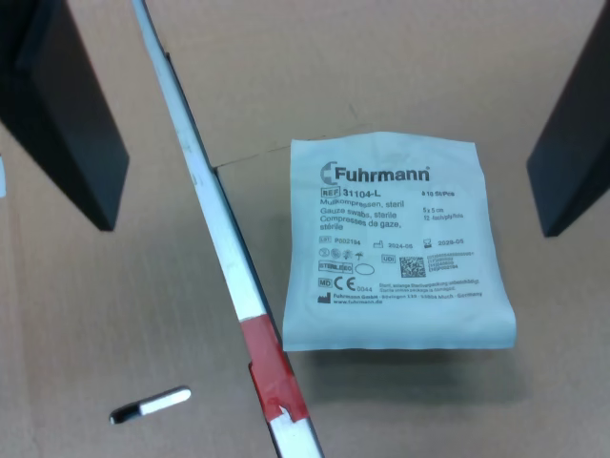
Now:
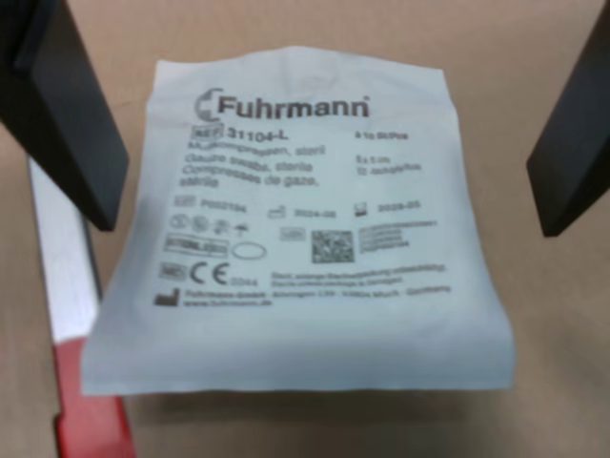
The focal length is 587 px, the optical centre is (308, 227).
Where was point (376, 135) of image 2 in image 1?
[435, 193]
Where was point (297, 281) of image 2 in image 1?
[394, 288]
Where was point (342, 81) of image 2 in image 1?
[412, 156]
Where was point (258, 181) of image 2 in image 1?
[365, 224]
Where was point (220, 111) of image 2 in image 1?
[337, 177]
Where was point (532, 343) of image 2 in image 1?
[530, 317]
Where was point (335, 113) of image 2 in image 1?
[408, 178]
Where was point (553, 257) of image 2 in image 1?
[546, 260]
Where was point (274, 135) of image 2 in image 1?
[371, 194]
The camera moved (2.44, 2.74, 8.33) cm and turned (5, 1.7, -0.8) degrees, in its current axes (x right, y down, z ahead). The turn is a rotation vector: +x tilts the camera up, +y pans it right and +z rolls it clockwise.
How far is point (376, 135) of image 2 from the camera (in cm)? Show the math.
In image 1: (435, 193)
Lens distortion: small
With the camera's turn undone = (435, 193) rotated by (-5, -1.7, 0.8) degrees = (417, 246)
Disparity in y = 246 - 135 = 111 px
Pixels from centre = 246 - 227 = 19 px
Depth = (focal length * move down - pixels from centre * move ahead) / disparity = (587 * 2.74 - 19 * 8.33) / 111 = (1608.38 - 158.27) / 111 = 1450.11 / 111 = 13.1 cm
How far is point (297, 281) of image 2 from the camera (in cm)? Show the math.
In image 1: (394, 288)
Lens distortion: small
With the camera's turn undone = (394, 288) rotated by (-5, -1.7, 0.8) degrees = (376, 341)
Disparity in x = 376 - 297 = 79 px
Pixels from centre = 376 - 308 = 68 px
Depth = (focal length * move right - pixels from centre * move ahead) / disparity = (587 * 2.44 - 68 * 8.33) / 79 = (1432.28 - 566.44) / 79 = 865.84 / 79 = 11.0 cm
